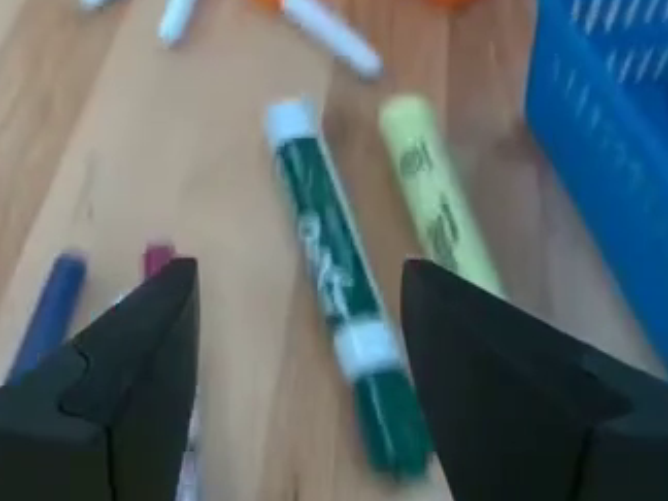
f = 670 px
**Please estimate the real-world length of the dark green marker at (x=337, y=277), taking its longest visible dimension. In mm, please.**
approximately 119 mm

**Can I get the width of the dark green marker at (x=337, y=277), in mm?**
approximately 16 mm

